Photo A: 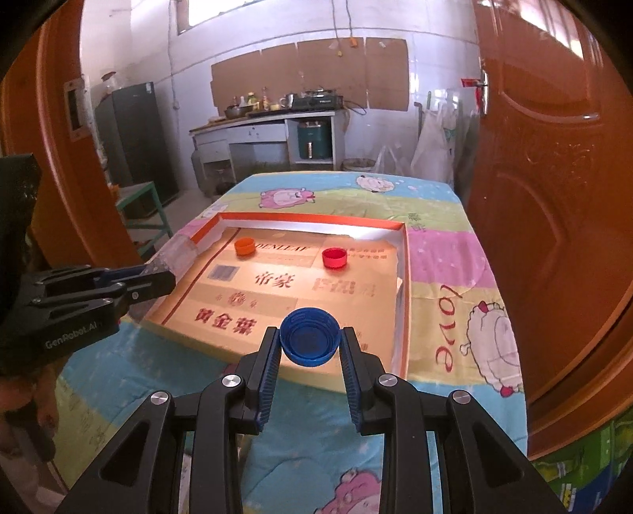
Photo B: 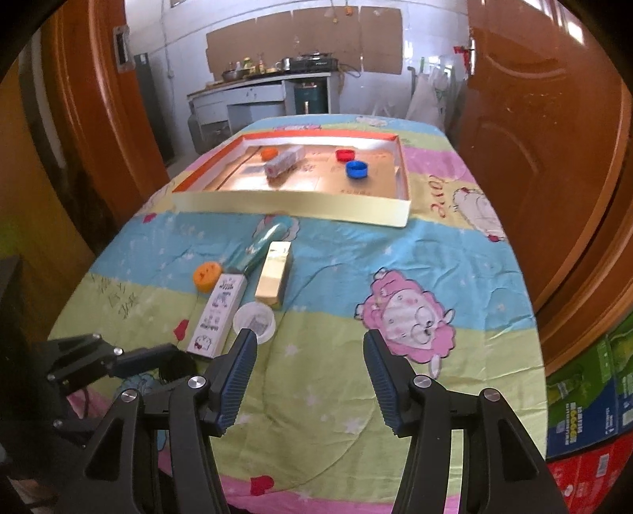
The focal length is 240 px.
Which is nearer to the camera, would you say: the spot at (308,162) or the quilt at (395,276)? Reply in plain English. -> The quilt at (395,276) is closer to the camera.
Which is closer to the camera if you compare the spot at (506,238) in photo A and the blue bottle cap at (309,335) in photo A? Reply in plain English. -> the blue bottle cap at (309,335) in photo A
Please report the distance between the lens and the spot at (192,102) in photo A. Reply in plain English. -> Around 1908 mm.
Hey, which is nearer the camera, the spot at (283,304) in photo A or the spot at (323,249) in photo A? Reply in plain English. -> The nearer one is the spot at (283,304) in photo A.
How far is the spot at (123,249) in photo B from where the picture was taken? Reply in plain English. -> It's 261 mm away.
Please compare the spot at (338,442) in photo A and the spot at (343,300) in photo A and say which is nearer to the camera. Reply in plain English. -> That would be the spot at (338,442) in photo A.
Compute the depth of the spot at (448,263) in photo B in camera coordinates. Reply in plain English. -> Depth: 205 mm.
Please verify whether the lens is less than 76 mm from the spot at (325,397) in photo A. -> No
